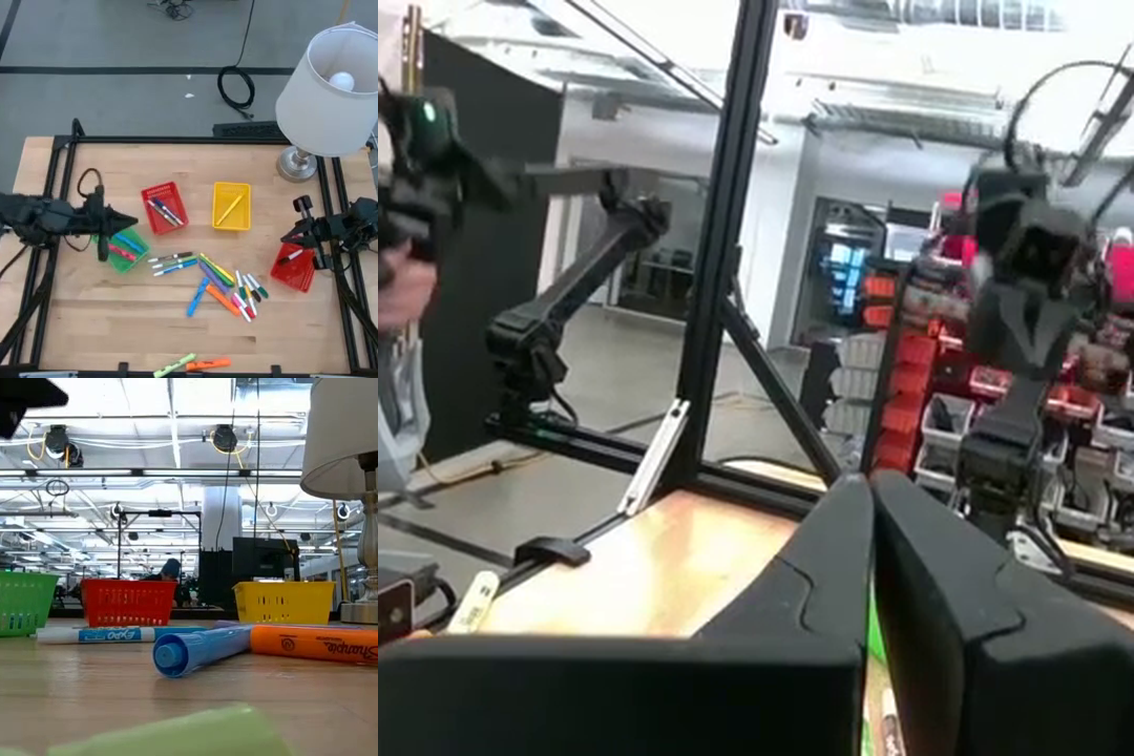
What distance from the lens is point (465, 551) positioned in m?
2.25

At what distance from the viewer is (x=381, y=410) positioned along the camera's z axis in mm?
1636

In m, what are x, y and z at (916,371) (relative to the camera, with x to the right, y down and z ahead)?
(0.592, -0.027, 2.454)

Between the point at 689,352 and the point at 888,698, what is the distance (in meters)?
0.45

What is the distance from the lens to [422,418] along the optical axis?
5.877ft

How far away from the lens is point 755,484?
0.83 m

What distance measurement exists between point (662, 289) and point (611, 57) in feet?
5.09

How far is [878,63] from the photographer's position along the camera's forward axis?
4.12 metres

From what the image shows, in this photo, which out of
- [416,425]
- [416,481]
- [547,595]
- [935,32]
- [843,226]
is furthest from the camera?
[843,226]

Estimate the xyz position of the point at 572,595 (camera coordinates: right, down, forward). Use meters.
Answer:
(-0.145, 0.173, 0.548)

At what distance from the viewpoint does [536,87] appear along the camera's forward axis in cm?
284.4

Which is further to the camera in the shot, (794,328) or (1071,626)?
(794,328)

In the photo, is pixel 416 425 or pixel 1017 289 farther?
pixel 416 425

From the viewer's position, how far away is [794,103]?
4580mm

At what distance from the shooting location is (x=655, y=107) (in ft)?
15.61

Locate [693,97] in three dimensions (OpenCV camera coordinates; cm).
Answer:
(-40.9, -189.1, 460.1)

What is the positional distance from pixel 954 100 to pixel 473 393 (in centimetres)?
333.0

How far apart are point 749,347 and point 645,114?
4.45 metres

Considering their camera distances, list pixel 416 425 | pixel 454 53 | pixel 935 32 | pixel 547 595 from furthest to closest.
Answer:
pixel 935 32 → pixel 454 53 → pixel 416 425 → pixel 547 595

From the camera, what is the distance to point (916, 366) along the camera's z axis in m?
2.46

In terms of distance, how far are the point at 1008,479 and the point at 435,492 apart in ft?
8.15

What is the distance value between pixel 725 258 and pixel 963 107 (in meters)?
4.02

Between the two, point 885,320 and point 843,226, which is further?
point 843,226
